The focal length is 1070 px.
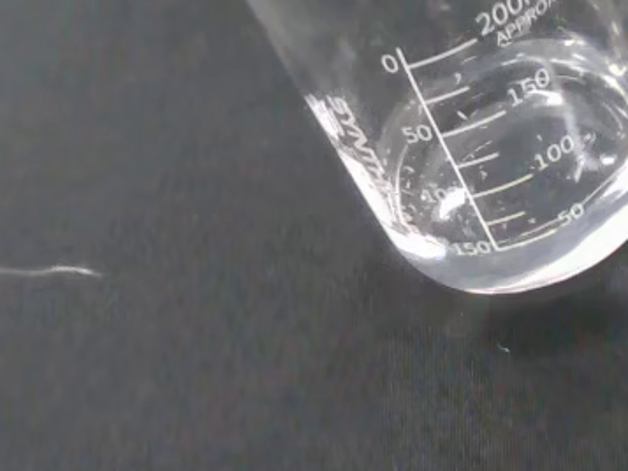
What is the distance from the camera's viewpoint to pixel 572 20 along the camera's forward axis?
20.0cm

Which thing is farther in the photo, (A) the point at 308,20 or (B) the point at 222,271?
(B) the point at 222,271

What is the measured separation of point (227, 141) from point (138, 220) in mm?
35

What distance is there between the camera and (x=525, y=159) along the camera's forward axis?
8.39 inches

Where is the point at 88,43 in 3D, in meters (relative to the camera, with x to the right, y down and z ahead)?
(-0.079, -0.068, 0.382)

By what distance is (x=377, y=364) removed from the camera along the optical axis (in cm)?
24.2

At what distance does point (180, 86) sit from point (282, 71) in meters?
0.04

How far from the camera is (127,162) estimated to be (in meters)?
0.33

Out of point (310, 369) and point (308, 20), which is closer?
point (308, 20)

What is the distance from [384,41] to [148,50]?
187mm

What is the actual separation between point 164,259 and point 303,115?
5.7 cm

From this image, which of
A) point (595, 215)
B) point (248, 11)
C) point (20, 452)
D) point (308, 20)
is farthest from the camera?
point (248, 11)

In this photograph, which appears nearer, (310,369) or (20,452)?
(310,369)

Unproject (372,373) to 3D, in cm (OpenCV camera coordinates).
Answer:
(1.3, 3.1, 24.1)

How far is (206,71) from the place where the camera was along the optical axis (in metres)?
0.34

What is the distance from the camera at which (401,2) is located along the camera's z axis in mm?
183

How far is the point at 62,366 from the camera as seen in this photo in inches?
11.27

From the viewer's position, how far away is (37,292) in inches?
12.20

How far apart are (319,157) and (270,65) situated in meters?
0.05

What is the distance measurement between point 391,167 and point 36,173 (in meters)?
0.17

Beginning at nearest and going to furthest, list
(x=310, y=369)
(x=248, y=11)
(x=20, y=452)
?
(x=310, y=369) → (x=20, y=452) → (x=248, y=11)

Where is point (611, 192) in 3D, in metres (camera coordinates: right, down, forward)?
(0.061, -0.009, 0.227)

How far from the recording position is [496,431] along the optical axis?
219mm
